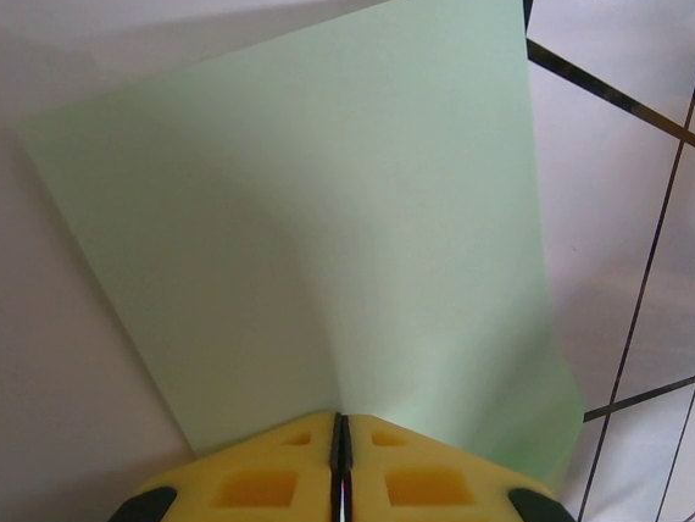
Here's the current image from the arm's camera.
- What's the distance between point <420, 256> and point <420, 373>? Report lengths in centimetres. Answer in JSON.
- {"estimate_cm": 2.7}
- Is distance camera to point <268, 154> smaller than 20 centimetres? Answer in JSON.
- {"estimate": true}
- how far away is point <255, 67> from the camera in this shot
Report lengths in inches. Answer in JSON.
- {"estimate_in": 2.7}
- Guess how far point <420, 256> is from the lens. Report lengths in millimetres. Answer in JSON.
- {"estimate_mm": 99}
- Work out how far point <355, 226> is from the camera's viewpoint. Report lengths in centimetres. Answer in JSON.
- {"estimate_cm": 8.7}
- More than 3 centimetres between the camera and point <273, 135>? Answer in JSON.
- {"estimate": true}
